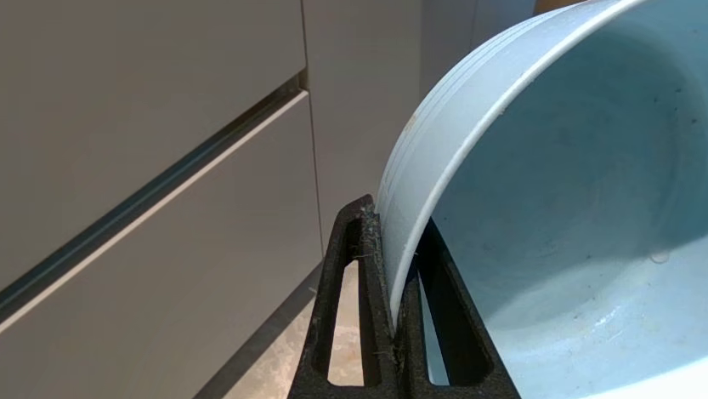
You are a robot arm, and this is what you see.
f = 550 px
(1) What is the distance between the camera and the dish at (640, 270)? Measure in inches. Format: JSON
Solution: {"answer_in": 8.5}
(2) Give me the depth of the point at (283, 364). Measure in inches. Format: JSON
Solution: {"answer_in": 33.6}
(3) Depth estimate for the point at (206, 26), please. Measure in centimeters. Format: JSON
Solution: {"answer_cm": 50.7}
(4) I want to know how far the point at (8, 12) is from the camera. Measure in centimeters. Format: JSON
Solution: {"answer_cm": 36.0}
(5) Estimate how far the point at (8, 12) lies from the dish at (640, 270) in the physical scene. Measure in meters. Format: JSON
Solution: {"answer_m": 0.394}
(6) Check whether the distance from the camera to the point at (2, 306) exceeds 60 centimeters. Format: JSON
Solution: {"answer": false}
